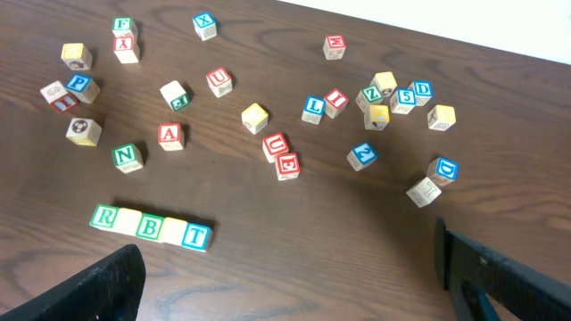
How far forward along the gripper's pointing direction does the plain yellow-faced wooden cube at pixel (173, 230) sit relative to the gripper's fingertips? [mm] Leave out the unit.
227
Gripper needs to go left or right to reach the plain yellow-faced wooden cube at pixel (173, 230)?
left
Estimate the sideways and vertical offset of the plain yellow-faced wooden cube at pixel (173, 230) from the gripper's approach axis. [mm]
left: 142 / down: 167
